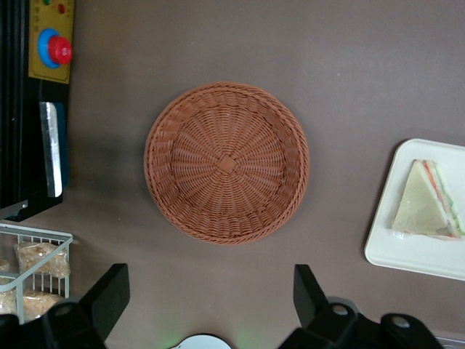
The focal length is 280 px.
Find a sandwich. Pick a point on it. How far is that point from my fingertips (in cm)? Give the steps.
Where the fingertips would meet: at (213, 268), depth ≈ 16.3 cm
Sandwich: at (426, 211), depth ≈ 55.3 cm
Ahead = object depth - fingertip depth = 55.3 - 16.3 = 39.0 cm
Right of the fingertips ≈ 39.2 cm
Down from the fingertips ≈ 1.3 cm
Straight-line distance = sqrt(ahead^2 + right^2 + down^2) = sqrt(39.0^2 + 39.2^2 + 1.3^2) = 55.3 cm
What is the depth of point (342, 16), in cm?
48.1
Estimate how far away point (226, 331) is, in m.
0.649
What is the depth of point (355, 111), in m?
0.518
